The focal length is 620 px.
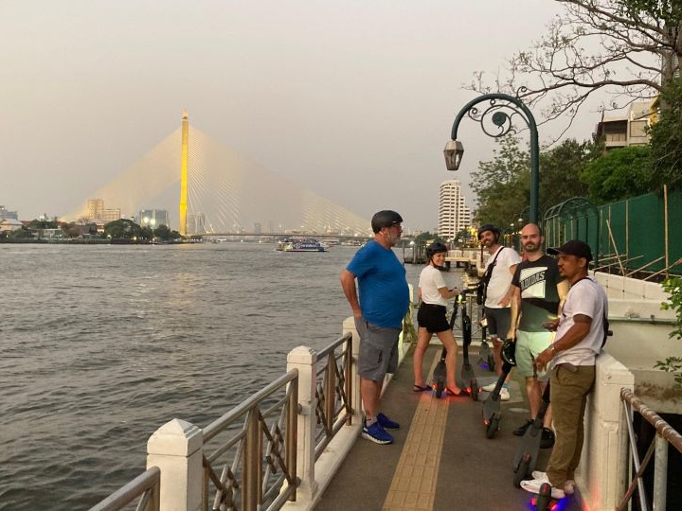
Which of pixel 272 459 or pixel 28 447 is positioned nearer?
pixel 272 459

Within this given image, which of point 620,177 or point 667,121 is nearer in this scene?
point 667,121

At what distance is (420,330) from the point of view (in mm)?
7424

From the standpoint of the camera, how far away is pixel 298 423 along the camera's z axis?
4.67 meters

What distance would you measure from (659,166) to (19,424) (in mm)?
15680

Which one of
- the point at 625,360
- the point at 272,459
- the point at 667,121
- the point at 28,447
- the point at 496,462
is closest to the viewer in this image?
the point at 272,459

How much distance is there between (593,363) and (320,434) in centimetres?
253

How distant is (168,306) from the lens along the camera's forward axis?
36.4 meters

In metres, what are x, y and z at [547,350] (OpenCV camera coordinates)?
(1.41, 0.65, 4.27)

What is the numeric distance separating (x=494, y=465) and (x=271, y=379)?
487 inches

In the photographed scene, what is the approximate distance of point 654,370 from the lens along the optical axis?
276 inches

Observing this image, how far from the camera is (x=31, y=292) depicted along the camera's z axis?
40.9 metres

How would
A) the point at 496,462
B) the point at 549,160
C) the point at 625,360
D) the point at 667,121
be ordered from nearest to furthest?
the point at 496,462 → the point at 625,360 → the point at 667,121 → the point at 549,160

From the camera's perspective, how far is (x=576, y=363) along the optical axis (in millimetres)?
4324

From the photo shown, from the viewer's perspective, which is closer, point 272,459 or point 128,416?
point 272,459

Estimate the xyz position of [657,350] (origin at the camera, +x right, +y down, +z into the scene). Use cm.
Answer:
(363, 109, 720)

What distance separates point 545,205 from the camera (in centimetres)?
4811

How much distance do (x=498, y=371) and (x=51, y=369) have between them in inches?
588

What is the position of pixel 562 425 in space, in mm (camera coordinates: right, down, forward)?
(1532, 1179, 4330)

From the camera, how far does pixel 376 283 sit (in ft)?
17.8

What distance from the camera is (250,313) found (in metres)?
33.2

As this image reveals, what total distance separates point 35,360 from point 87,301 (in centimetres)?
1789

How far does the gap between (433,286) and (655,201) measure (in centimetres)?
1038
